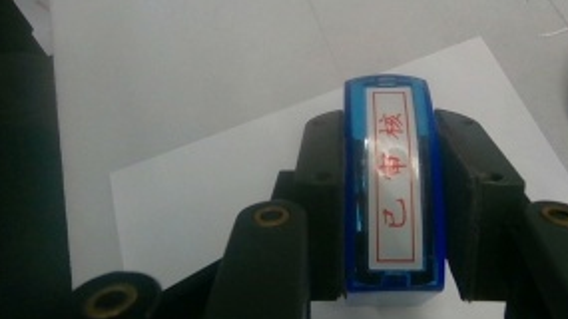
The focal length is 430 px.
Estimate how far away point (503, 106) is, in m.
0.157
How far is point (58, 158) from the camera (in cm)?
17.1
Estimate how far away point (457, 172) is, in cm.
8.3
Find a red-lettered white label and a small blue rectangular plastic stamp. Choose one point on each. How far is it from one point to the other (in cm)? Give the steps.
Red-lettered white label: at (395, 218), depth ~ 8.6 cm
Small blue rectangular plastic stamp: at (393, 166), depth ~ 8.9 cm
Gap in the image plane ~ 1.0 cm
Depth gap = 8.9 - 8.6 = 0.3 cm
Distance = sqrt(gap in the image plane**2 + depth gap**2) = sqrt(1.0**2 + 0.3**2) = 1.0 cm
